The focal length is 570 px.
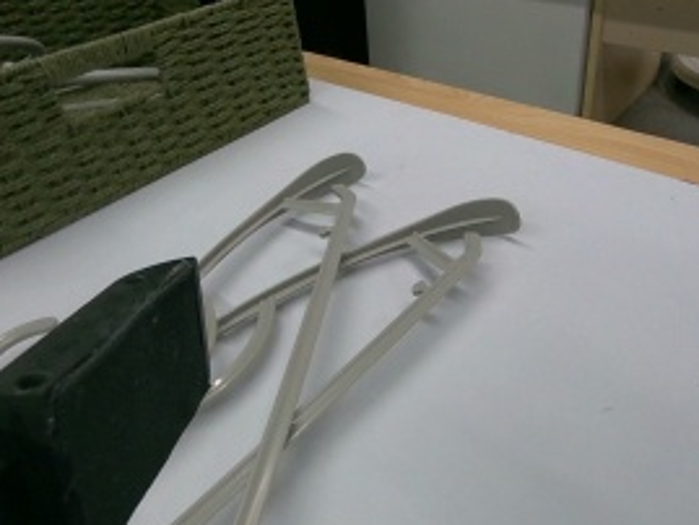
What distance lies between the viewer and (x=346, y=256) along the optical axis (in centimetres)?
36.7

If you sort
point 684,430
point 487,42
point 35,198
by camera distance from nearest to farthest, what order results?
point 684,430
point 35,198
point 487,42

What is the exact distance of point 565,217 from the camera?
1.256 feet

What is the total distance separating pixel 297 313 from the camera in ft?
1.144

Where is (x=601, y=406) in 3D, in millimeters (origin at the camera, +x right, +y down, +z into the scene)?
(123, 70, 266)

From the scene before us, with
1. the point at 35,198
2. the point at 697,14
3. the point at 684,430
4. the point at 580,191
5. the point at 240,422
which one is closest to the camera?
the point at 684,430

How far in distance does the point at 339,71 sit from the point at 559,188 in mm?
364

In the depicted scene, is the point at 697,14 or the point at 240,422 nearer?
the point at 240,422

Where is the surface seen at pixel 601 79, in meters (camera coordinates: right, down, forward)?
(0.683, -0.497, 1.451)

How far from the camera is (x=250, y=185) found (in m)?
0.475

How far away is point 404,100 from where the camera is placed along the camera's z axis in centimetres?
59.7

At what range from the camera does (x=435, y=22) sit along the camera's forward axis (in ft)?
5.271

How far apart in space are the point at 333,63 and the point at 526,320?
496 mm

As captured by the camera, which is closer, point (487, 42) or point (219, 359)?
point (219, 359)

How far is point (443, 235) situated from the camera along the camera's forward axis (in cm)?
37.4

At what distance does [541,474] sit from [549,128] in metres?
0.363

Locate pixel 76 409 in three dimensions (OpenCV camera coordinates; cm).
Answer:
(-2.9, 1.6, 6.5)

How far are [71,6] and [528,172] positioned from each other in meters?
0.528

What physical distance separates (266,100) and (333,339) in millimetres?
308

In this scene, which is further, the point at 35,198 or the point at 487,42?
the point at 487,42

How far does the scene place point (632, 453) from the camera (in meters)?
0.245

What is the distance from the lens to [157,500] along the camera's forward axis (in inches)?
10.57

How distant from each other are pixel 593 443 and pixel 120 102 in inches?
16.25
